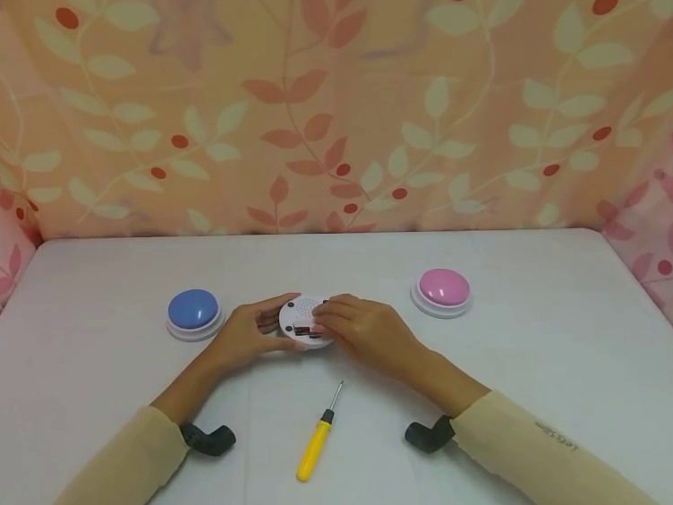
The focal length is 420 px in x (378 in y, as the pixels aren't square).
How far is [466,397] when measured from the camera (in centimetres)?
47.9

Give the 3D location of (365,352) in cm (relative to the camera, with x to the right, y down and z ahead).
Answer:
(3.1, 12.6, 48.5)

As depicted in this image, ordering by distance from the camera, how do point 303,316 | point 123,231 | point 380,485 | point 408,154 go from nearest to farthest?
1. point 380,485
2. point 303,316
3. point 408,154
4. point 123,231

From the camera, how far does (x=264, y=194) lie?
0.690 m

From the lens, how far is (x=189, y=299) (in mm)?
598

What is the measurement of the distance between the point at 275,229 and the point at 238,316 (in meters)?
0.255

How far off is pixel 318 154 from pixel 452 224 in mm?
302

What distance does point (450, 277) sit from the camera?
68.4cm

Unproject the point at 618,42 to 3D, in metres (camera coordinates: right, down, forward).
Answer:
(0.333, -0.278, 0.551)

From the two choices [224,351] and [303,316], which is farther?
[303,316]

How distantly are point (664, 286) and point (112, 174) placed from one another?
2.832 feet

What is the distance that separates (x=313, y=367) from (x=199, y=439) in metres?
0.180

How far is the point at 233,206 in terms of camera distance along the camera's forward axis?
27.78 inches

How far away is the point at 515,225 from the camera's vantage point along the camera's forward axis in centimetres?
79.9

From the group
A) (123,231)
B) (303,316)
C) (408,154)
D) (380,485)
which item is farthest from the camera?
(123,231)

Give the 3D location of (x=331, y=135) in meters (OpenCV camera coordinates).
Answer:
(-0.008, -0.187, 0.610)

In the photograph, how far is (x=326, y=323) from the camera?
530mm

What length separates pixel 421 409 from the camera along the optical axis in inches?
21.30

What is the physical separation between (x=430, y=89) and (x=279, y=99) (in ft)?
0.647

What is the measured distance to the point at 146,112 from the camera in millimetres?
545

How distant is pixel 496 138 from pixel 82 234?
70.9cm

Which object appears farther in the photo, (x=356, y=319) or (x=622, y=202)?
(x=622, y=202)

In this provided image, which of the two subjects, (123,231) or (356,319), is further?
(123,231)
